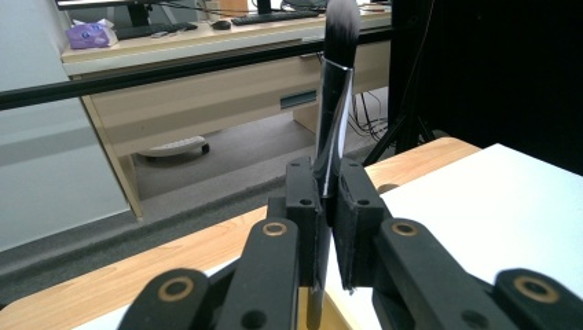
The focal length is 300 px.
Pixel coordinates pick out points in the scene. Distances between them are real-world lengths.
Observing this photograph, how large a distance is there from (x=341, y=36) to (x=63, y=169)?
140.3 centimetres

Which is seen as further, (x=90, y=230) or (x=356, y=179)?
(x=90, y=230)

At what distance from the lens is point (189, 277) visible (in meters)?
0.060

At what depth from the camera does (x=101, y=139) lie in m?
1.189

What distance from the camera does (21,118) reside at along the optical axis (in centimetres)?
101.8

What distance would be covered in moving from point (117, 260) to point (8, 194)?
1.493 ft

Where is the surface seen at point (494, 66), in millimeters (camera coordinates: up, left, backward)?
(401, -822, -1203)

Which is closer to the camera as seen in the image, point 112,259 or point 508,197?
point 508,197

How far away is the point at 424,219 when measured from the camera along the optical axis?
40.9cm

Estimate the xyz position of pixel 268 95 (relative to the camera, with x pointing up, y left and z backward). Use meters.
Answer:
(0.344, 0.115, -1.474)

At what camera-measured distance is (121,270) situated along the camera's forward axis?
39.0 centimetres

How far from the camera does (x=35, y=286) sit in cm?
110.1

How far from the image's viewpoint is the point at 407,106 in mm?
1490

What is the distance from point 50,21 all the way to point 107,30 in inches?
6.64

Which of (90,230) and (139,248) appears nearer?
(139,248)

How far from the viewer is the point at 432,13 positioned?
124.2 cm

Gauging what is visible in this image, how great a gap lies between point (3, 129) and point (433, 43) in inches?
66.96

